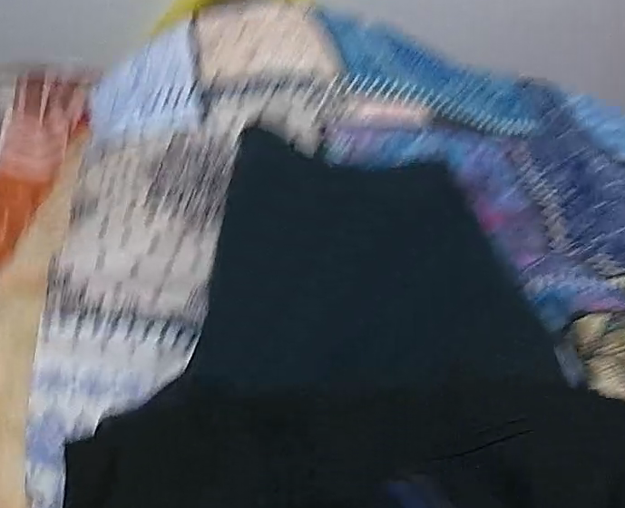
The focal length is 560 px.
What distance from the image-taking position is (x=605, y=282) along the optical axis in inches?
14.90

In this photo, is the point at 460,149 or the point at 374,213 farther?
the point at 460,149

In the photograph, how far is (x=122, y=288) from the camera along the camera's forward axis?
341 millimetres

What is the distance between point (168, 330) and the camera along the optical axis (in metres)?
0.325

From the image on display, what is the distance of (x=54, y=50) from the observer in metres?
1.199

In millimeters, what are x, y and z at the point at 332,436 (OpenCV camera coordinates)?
(11, 83, 248)

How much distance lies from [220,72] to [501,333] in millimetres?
340

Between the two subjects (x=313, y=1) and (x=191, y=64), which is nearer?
(x=191, y=64)

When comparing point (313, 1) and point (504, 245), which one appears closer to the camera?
point (504, 245)

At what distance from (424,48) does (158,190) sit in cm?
40.5

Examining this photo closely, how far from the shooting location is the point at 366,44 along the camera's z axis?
0.576 m

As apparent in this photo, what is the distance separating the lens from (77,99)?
26.13 inches

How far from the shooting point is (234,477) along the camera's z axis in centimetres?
22.7

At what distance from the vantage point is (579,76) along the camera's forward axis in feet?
4.987

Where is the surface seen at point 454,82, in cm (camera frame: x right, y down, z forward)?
(17.0, -19.6, 60.7)

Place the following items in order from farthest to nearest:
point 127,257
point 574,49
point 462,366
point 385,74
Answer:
1. point 574,49
2. point 385,74
3. point 127,257
4. point 462,366

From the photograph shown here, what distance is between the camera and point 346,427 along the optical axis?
0.253m

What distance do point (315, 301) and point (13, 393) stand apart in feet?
0.594

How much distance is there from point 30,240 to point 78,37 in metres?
0.983

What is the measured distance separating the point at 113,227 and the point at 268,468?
0.733 feet

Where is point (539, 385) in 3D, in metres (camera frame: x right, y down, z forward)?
(0.125, 0.064, 0.276)

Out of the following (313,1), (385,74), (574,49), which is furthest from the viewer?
(574,49)

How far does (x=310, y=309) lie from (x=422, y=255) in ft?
0.315
